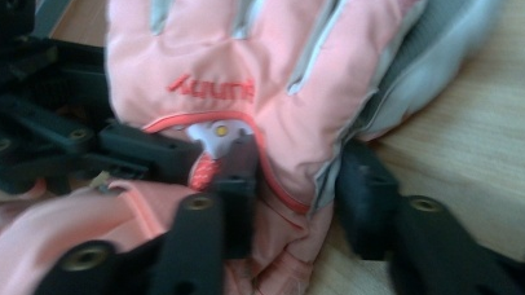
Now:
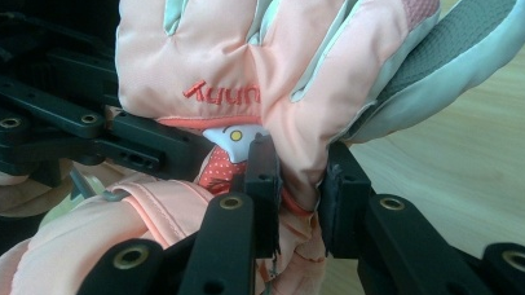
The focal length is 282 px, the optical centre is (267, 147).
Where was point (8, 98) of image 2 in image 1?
moved
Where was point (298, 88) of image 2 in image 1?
moved
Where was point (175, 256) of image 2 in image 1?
on the gripper
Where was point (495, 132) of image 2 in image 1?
out of view
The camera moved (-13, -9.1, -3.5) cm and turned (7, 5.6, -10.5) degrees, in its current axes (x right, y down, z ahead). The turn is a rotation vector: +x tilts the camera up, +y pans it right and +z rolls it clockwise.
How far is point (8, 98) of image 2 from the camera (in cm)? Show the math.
In image 1: it moved, so can't triangulate
Estimated depth ~ 9.2 cm
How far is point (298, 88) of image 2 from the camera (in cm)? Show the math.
In image 1: it moved, so can't triangulate
Estimated depth ~ 8.4 cm
